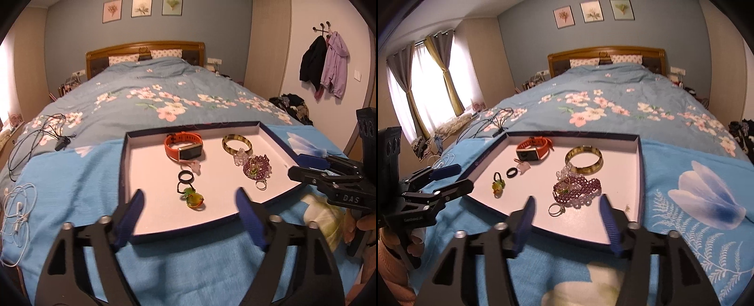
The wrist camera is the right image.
Prompt: Compute the depth of pixel (687,200) in camera coordinates. Answer in a sentence.
Response: The estimated depth of pixel (687,200) from the camera is 14.0 cm.

Prompt: I want to know how far pixel (560,72) is from the camera. Answer in a sentence.
Response: Looking through the camera, pixel (560,72) is about 196.3 cm away.

Prompt: Using depth, how far is pixel (559,253) from pixel (461,210)? Answer in a sentence.
Response: Pixel (559,253) and pixel (461,210) are 19.3 cm apart.

